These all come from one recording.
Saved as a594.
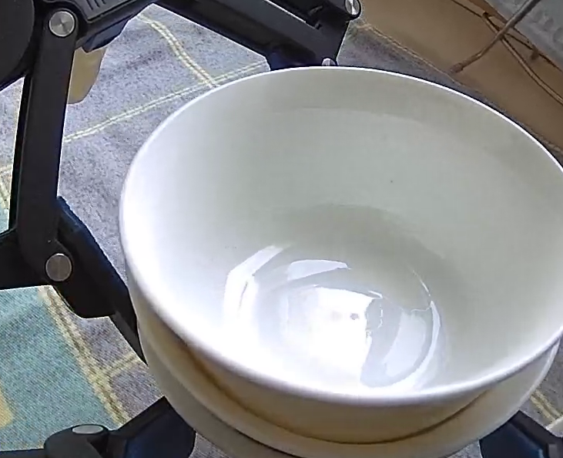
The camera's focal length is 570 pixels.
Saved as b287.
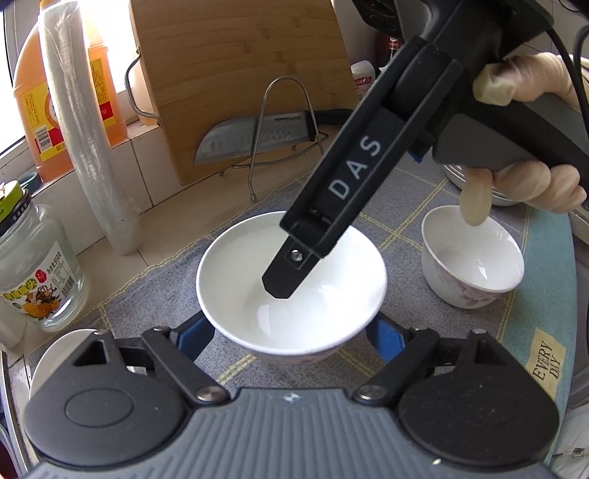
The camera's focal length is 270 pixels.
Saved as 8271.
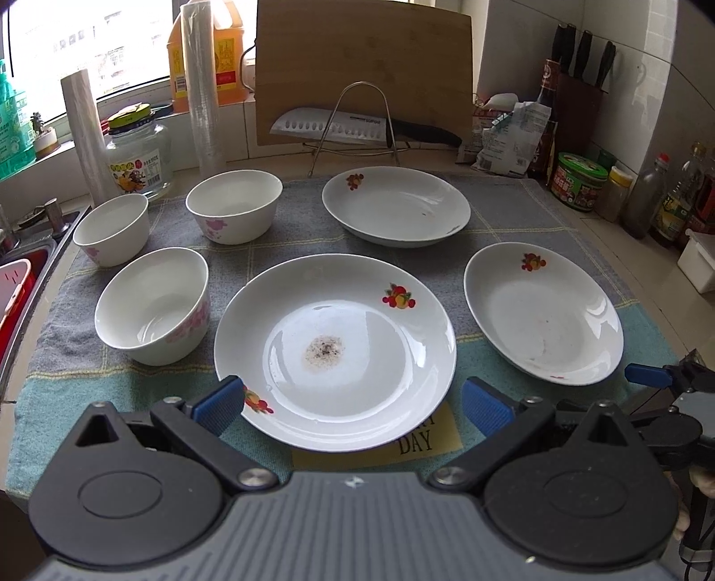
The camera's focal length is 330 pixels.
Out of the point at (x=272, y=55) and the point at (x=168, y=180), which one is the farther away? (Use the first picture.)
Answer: the point at (x=272, y=55)
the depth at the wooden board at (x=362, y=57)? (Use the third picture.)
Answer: around 40.7 centimetres
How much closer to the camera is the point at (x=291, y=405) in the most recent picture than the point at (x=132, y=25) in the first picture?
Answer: 18.8 centimetres
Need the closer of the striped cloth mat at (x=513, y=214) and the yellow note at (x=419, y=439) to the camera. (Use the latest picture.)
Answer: the yellow note
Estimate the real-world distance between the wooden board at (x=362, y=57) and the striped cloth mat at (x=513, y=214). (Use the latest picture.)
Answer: around 33.0 centimetres
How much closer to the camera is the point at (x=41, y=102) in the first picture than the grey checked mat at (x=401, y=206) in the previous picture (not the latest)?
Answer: 20.0 centimetres
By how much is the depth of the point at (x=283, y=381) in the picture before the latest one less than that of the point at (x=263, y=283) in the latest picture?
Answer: 9.5 centimetres
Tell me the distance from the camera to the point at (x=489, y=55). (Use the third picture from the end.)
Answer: around 43.7 centimetres
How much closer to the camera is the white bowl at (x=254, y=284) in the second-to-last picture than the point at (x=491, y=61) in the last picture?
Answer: 30.0 centimetres
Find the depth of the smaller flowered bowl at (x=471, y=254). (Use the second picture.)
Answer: around 25.1 centimetres
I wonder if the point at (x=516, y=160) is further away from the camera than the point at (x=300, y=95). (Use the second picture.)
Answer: no
